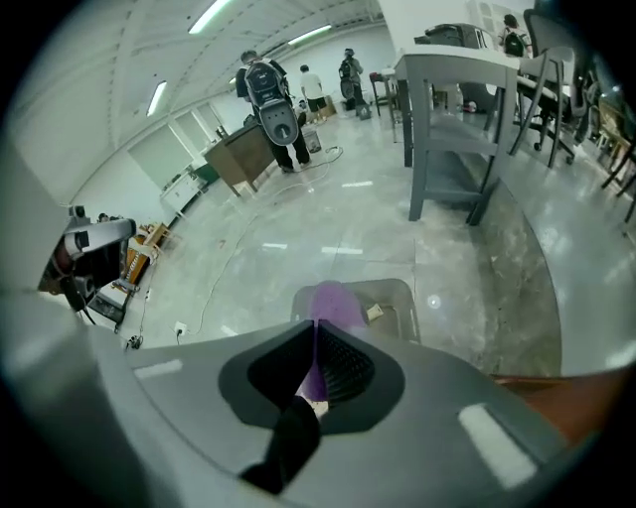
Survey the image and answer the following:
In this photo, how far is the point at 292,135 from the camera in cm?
131.0

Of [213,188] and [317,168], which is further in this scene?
[213,188]

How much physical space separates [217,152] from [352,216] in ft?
5.63

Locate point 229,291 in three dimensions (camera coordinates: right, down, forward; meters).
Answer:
(-0.643, 0.323, 0.984)

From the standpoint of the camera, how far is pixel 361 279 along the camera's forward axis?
70.5 cm

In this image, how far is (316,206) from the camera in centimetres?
115.7

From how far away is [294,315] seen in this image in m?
0.49

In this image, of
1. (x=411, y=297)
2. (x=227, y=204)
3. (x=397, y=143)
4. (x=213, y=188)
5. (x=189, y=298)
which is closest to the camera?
(x=411, y=297)

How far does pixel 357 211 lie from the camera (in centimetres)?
97.0

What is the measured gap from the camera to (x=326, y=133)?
7.919 ft

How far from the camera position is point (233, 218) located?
64.83 inches

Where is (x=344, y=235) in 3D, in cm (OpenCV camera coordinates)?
(16.5, -7.0, 89.6)

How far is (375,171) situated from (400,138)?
2.745 feet

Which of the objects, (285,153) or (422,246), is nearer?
(422,246)

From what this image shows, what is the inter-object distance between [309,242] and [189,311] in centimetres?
124.2

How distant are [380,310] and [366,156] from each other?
1.48 meters

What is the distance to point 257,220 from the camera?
1.38 metres

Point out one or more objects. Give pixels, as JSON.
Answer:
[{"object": "purple towel", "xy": [327, 304]}, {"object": "basket", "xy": [397, 293]}]
